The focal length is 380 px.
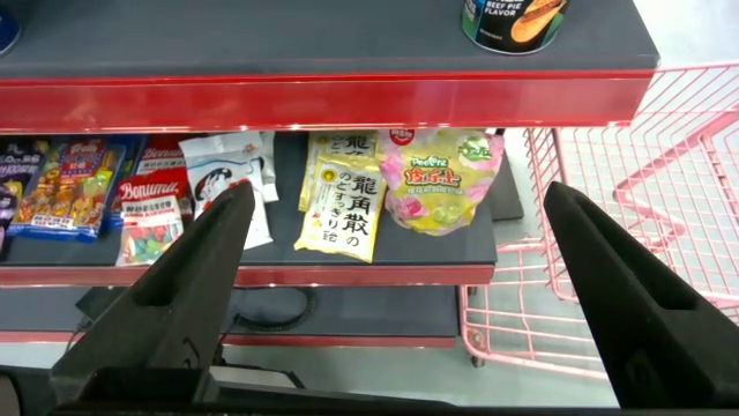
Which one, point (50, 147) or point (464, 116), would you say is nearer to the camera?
point (464, 116)

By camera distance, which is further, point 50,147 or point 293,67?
point 50,147

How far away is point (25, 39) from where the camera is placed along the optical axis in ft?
0.91

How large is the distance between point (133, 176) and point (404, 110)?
24.41 inches

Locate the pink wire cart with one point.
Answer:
(676,155)

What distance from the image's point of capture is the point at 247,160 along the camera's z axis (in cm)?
67.2

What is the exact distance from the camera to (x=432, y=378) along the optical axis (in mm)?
1017

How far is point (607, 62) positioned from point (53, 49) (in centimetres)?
38.8

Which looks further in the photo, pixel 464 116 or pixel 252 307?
pixel 252 307

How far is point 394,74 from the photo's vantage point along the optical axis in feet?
0.82

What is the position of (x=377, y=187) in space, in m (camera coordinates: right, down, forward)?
(0.018, -0.038, 0.669)

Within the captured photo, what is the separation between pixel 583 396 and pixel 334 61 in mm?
1110

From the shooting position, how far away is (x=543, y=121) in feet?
0.89

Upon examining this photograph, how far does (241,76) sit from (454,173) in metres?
0.35

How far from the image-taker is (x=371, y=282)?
0.66 meters

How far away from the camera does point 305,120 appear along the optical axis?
26.9cm

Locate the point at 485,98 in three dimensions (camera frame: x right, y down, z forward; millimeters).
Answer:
(82, -77, 259)

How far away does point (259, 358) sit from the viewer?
41.22 inches
